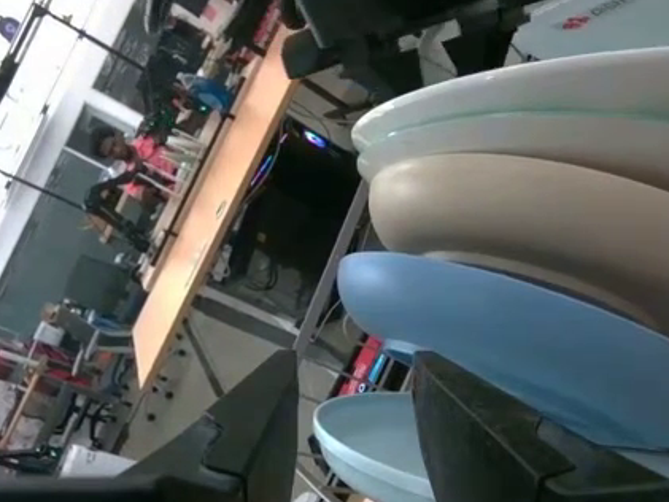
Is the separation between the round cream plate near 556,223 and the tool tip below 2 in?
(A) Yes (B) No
B
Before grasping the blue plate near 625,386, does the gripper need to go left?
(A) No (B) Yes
A
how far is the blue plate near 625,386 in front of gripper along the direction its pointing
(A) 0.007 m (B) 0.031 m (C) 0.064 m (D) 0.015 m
C
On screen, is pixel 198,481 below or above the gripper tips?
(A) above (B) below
B
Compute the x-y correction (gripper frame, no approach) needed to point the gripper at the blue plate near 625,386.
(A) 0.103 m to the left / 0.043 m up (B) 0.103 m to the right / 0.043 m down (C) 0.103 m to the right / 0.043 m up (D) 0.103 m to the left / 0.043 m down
B
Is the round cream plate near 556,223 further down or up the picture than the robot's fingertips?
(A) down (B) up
B
